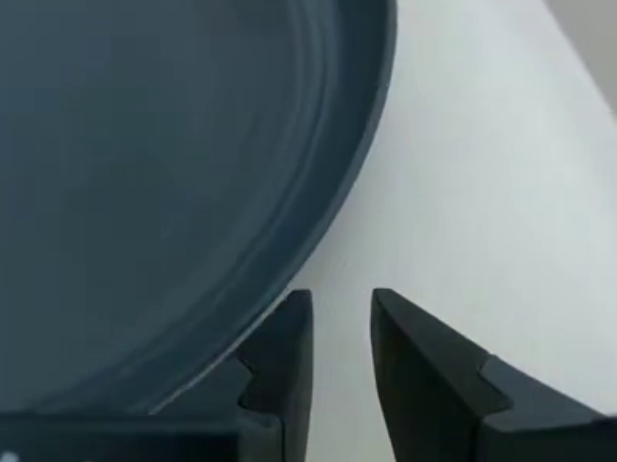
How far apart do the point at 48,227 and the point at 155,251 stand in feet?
0.12

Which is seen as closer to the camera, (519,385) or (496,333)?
(519,385)

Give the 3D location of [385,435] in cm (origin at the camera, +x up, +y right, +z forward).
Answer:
(-5.0, 1.9, 12.7)

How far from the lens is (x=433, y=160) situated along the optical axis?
0.16m

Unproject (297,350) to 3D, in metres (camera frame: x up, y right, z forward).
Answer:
(-0.018, -0.002, 0.076)

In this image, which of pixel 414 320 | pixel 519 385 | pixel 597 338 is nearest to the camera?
pixel 519 385

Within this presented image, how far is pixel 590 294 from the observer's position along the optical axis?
0.14 metres

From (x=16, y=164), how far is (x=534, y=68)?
17.1 cm

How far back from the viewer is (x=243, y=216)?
148 mm

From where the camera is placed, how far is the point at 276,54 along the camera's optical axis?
163 millimetres

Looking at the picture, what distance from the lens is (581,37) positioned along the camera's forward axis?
168 millimetres

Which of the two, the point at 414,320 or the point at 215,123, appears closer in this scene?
the point at 414,320

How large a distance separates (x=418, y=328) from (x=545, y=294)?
0.238 feet

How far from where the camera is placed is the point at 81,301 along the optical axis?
14.4 centimetres

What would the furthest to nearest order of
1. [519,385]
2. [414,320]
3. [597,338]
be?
1. [597,338]
2. [414,320]
3. [519,385]

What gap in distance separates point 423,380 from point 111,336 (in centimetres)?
9.7

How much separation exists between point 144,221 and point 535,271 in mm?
113

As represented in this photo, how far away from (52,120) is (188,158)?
4.8 centimetres

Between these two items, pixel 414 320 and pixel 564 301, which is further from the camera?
pixel 564 301

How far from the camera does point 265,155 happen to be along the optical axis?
0.15 meters

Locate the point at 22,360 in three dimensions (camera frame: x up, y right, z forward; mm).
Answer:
(-36, -80, 139)

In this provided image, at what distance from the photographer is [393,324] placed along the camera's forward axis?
8.8cm

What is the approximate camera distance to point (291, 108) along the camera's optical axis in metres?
0.16
